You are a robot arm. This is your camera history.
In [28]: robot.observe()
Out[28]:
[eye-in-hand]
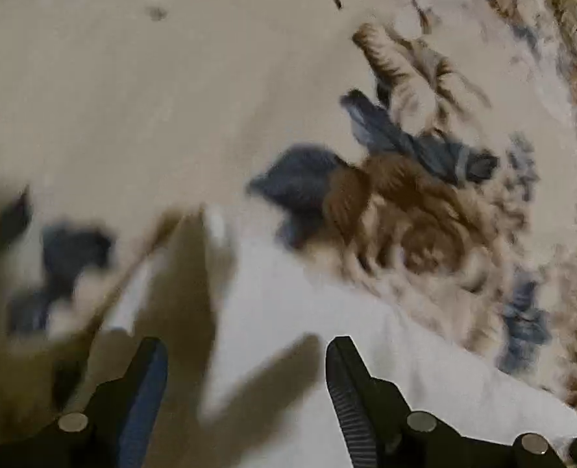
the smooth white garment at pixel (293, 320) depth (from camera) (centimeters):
15.7
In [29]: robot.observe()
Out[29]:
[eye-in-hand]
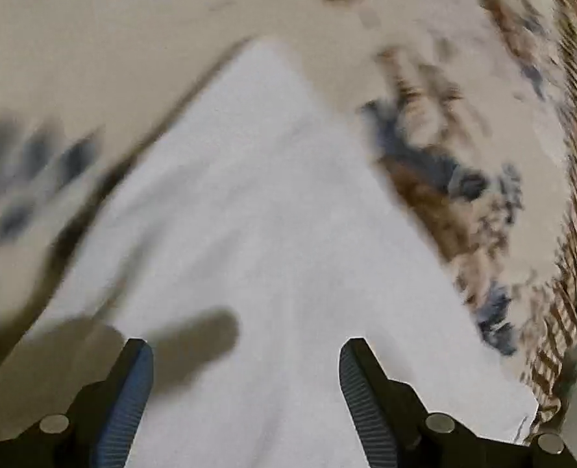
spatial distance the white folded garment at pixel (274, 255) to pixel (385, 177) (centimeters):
9.4
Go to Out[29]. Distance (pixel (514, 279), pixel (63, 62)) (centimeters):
38.7
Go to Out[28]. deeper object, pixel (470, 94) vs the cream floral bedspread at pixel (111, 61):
pixel (470, 94)
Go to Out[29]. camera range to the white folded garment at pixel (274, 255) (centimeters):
19.3
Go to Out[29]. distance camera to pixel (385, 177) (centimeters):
24.0
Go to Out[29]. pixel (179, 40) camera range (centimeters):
17.0
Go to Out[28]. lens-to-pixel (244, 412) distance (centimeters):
14.2
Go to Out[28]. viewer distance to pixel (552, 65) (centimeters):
43.1
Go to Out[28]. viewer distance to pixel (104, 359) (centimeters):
12.6
